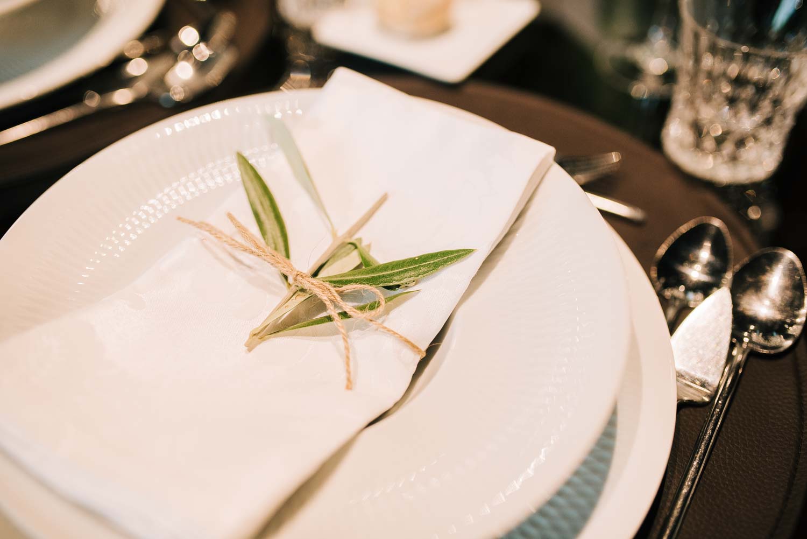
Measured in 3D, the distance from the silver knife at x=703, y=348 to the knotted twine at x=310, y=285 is 16.4 cm.
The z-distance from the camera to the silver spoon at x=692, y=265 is 35.8 cm.
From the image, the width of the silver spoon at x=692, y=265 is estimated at 3.6 cm.
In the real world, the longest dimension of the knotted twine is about 10.8 cm.
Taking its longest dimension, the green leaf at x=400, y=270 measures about 6.0 cm.
